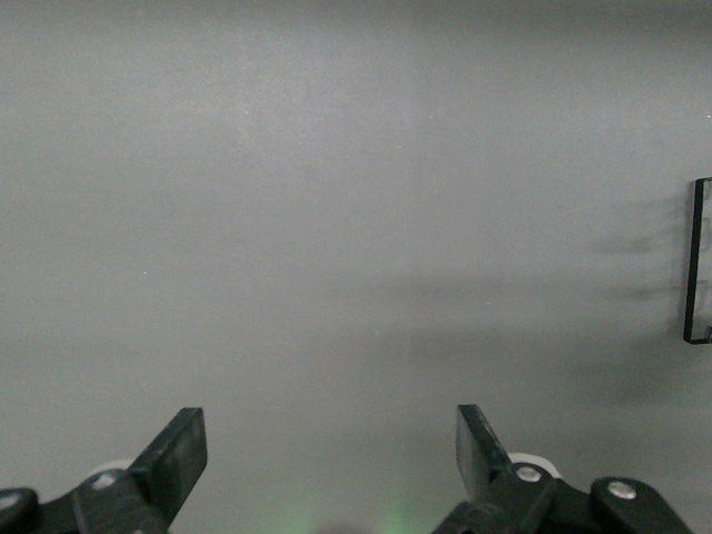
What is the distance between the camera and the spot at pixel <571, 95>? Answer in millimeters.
529

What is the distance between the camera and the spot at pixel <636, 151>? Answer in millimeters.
545

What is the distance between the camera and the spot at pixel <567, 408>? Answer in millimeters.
625

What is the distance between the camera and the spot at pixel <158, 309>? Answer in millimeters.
591

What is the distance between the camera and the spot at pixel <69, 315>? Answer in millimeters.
593

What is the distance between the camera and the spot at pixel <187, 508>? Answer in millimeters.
664

